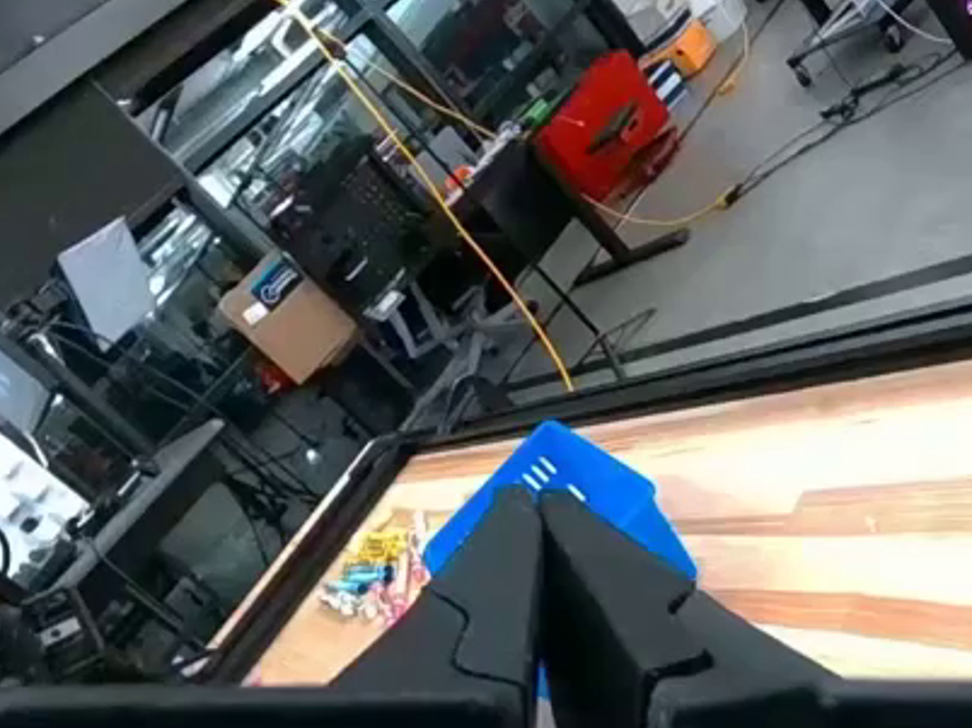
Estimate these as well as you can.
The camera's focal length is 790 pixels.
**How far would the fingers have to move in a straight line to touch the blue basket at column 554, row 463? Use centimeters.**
37.3 cm

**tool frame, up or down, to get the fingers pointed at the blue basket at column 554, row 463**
down

